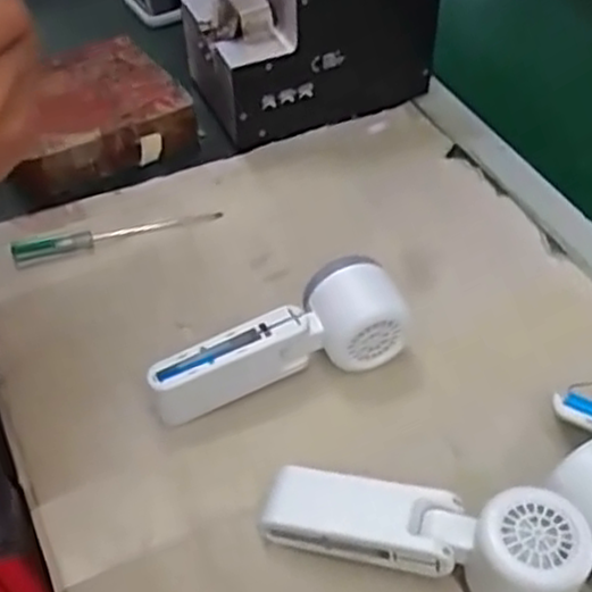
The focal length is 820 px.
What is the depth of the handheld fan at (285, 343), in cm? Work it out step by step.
Opposite edges: (162, 422), (398, 288)
True size across the view ≈ 16.8 cm
Size in the image = √((398 − 162)² + (422 − 288)²) = 271 px
Depth = focal length × true size / size in the image = 820 × 16.8 / 271 = 50.8 cm
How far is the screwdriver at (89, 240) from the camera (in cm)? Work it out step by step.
Opposite edges: (13, 262), (222, 212)
True size across the view ≈ 15.8 cm
Size in the image = √((222 − 13)² + (262 − 212)²) = 215 px
Depth = focal length × true size / size in the image = 820 × 15.8 / 215 = 60.3 cm
